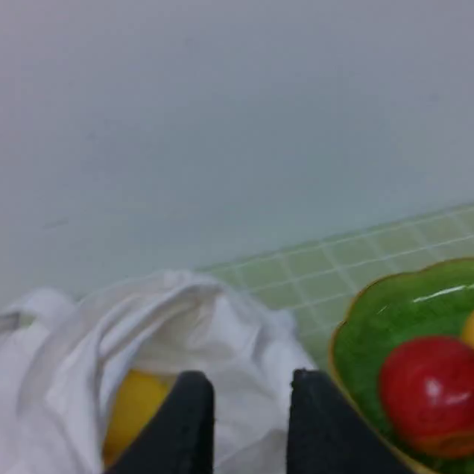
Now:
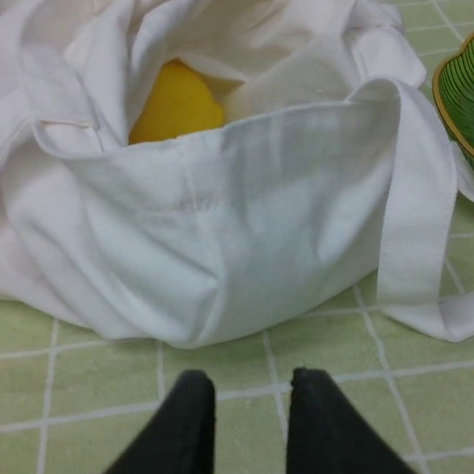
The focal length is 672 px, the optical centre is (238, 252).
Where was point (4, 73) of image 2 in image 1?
[5, 439]
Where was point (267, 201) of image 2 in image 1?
out of view
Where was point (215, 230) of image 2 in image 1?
out of view
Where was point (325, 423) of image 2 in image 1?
on the gripper
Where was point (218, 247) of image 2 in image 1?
out of view
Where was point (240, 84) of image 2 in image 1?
hidden
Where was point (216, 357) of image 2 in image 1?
out of view
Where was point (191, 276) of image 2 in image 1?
out of view
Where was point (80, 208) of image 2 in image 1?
out of view
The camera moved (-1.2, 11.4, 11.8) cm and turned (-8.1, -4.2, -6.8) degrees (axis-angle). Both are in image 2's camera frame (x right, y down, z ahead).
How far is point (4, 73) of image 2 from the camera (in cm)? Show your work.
In image 1: (5, 439)
Lens distortion: small
Corrected for the turn = (5, 439) rotated by (8.1, 4.2, 6.8) degrees = (50, 313)
Disparity in y = 313 − 73 = 240 px
Pixels from centre = 313 − 252 = 61 px
Depth = (focal length × move down − pixels from centre × move ahead) ÷ disparity = (672 × 11.4 − 61 × 11.8) ÷ 240 = (7660.8 − 719.8) ÷ 240 = 6941 ÷ 240 = 28.9 cm
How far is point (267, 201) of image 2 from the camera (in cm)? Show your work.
In image 1: out of view, so can't triangulate
Depth ≈ 27.3 cm
